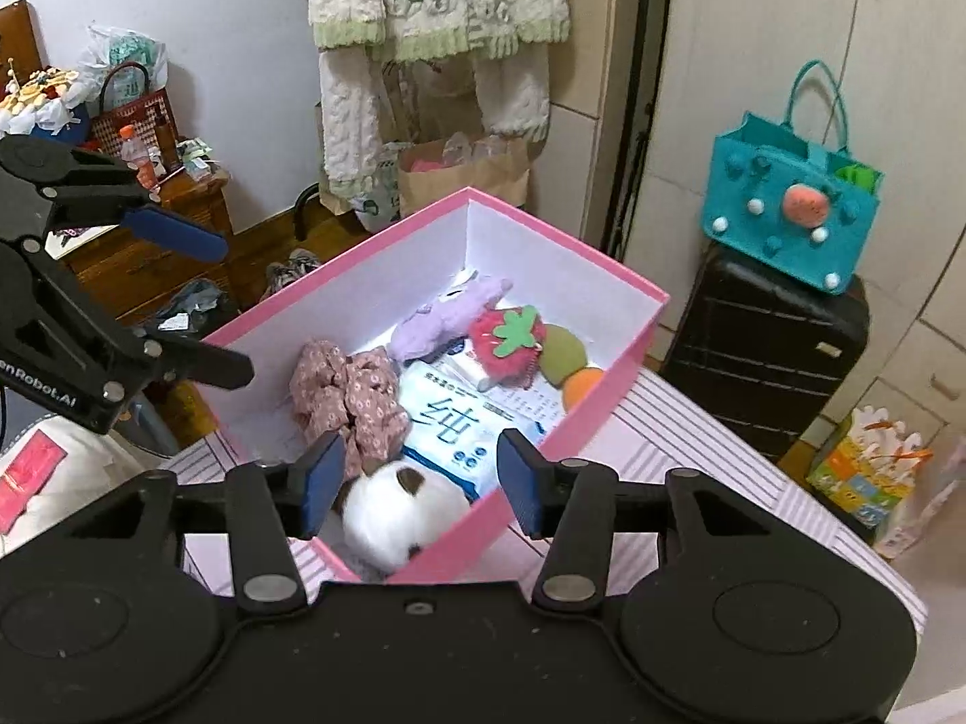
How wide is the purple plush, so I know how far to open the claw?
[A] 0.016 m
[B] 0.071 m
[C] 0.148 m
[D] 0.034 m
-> D
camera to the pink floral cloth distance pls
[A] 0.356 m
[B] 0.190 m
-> A
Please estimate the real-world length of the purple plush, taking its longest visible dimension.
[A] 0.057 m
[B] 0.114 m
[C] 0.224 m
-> B
